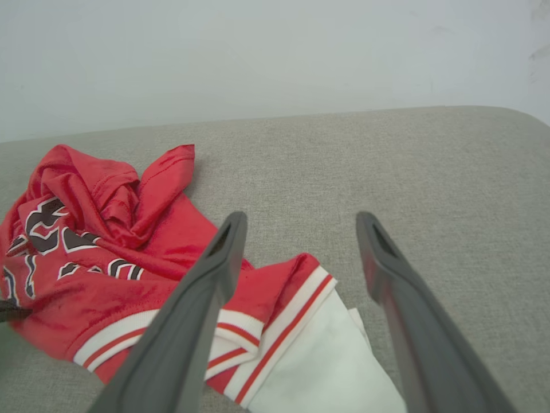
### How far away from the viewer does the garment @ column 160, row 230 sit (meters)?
0.254 m

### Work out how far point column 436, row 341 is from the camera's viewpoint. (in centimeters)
6.0 cm

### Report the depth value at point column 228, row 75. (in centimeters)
55.0 cm

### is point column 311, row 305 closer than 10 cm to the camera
no

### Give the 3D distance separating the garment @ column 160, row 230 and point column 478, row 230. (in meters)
0.275 m

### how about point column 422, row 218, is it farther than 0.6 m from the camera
no

